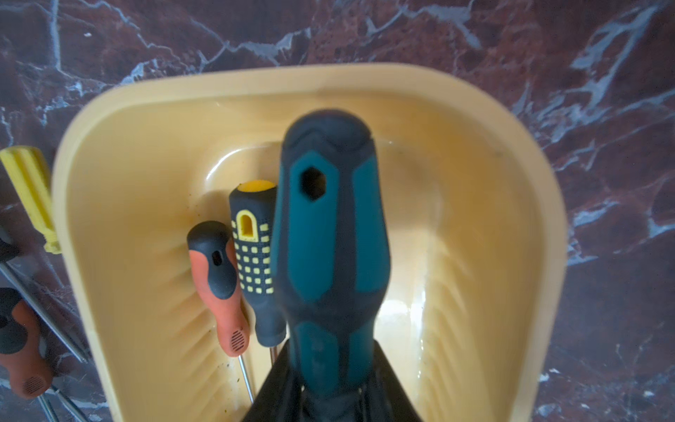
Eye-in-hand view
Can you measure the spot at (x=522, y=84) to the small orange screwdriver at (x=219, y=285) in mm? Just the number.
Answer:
175
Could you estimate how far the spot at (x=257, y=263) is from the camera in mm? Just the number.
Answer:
119
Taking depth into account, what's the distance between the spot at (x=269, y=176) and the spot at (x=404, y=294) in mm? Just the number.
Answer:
100
